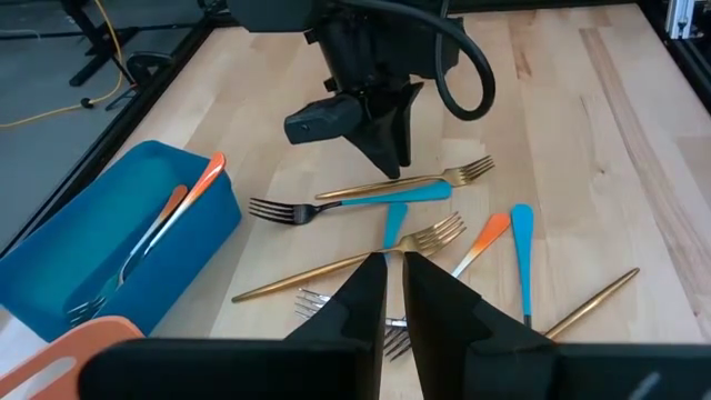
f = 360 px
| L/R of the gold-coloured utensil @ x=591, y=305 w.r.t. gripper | Right. |
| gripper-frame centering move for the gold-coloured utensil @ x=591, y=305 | 16.9 cm right and 11.2 cm down. |
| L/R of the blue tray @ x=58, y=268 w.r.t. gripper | Left. |
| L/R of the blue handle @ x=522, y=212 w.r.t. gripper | Right. |
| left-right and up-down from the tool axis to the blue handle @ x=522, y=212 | 14.2 cm right and 6.7 cm down. |
